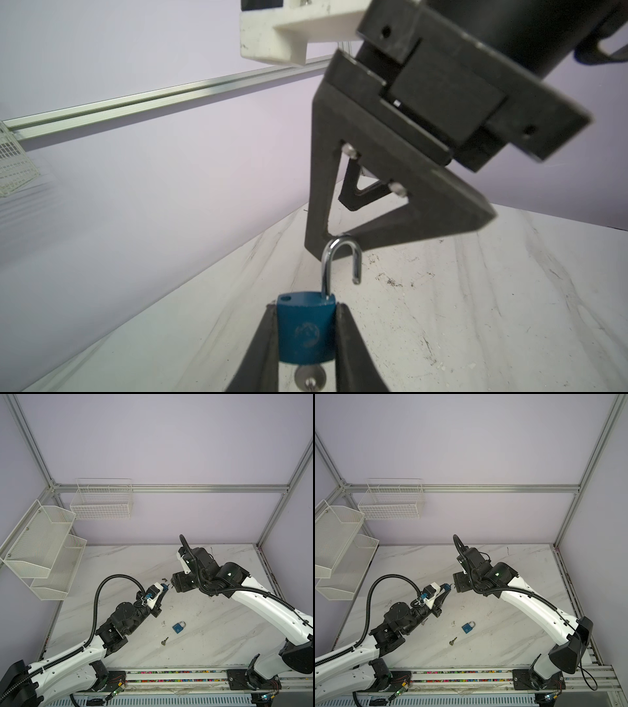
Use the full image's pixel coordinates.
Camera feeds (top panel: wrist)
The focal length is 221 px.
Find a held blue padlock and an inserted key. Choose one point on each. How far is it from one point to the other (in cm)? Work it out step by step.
Held blue padlock: pixel (304, 334), depth ≈ 8.5 cm
Inserted key: pixel (310, 378), depth ≈ 8.5 cm
Offset across the image ≈ 1.6 cm
Depth offset = 8.5 − 8.5 = 0.0 cm
Distance = √(offset across the image² + depth offset²) = √(1.6² + 0.0²) = 1.6 cm
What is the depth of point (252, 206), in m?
0.649
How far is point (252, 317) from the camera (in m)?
0.421
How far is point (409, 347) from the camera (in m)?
0.323
